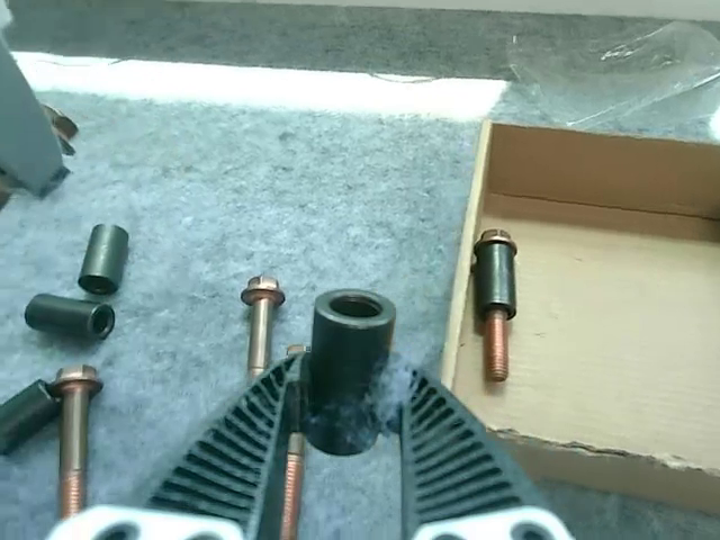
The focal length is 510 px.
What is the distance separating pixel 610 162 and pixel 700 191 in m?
0.048

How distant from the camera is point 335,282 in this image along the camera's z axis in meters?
0.253

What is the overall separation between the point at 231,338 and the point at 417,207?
0.122m

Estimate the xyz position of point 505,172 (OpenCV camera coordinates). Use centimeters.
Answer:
(7.1, -5.2, 26.9)

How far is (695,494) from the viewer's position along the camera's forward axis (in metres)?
0.168

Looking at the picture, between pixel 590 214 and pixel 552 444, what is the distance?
0.507 ft

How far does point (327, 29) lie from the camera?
40.6 centimetres

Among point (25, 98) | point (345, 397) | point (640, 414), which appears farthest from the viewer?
point (640, 414)

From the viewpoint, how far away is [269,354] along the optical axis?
225 millimetres

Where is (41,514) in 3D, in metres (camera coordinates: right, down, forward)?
(-0.127, 0.094, 0.193)

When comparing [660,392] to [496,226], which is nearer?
[660,392]

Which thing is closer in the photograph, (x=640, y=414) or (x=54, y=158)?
(x=54, y=158)

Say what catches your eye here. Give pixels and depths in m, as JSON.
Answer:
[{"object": "cardboard box", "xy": [585, 169], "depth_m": 0.257}, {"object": "black sleeve", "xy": [353, 334], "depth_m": 0.104}]

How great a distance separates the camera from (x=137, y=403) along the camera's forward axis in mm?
219

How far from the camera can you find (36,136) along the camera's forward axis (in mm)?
137

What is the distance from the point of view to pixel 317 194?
292mm

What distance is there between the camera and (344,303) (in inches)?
4.54

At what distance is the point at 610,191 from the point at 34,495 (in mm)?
295
